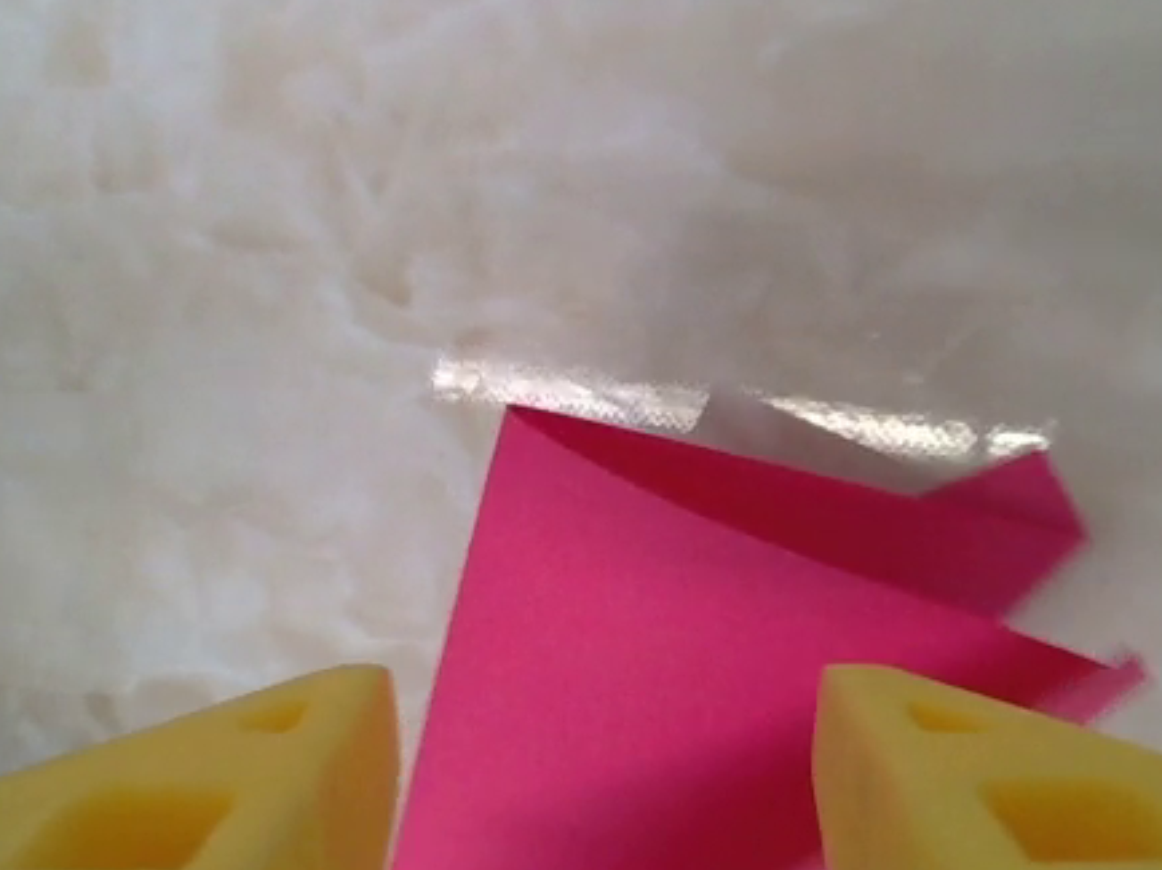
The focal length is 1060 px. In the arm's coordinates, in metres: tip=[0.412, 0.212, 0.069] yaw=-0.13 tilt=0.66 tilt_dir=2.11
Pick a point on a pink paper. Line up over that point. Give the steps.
Pink paper: at (665, 592)
Going straight down, the gripper lands at: (776, 601)
Gap right in the picture ≈ -0.017 m
Gap up in the picture ≈ -0.001 m
Picture right, in the arm's axes = (cos(yaw), sin(yaw)) = (cos(-0.13), sin(-0.13)) = (0.992, -0.130)
Picture up, in the arm's axes = (-sin(yaw), cos(yaw)) = (0.130, 0.992)
Move = gap right · picture right + gap up · picture up = -0.017 · (0.992, -0.130) + (-0.001) · (0.130, 0.992) = (-0.017, 0.001) m
New position = tip + move = (0.412, 0.212) + (-0.017, 0.001) = (0.395, 0.213) m
Length of the move = √((-0.017)² + 0.001²) = 0.017 m
Lined up before the move (within 0.02 m)? 0.017 < 0.02, so yes
